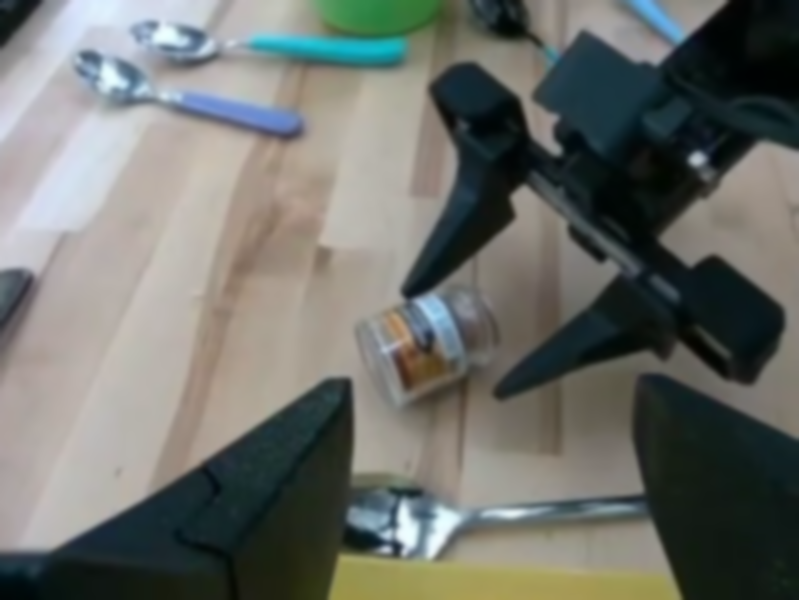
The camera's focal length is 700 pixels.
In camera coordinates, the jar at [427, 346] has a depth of 12 inches.
